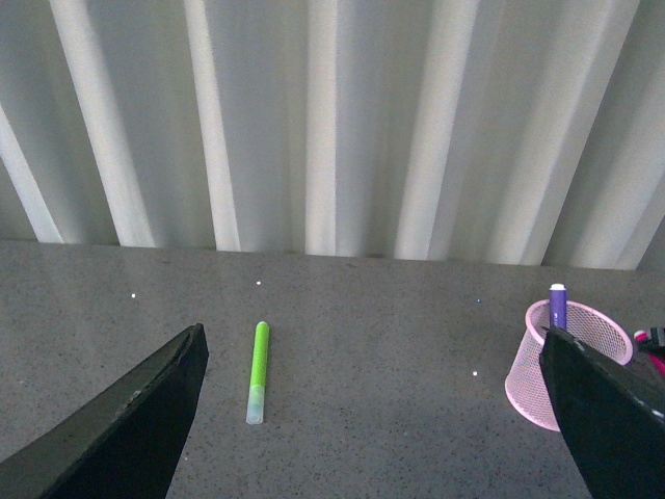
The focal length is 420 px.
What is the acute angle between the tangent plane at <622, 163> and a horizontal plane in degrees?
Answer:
87
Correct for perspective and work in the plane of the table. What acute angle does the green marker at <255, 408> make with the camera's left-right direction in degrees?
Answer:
86
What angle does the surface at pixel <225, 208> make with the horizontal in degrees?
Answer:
83
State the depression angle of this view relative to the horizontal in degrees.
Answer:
30
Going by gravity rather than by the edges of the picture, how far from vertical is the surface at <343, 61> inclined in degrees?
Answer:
2
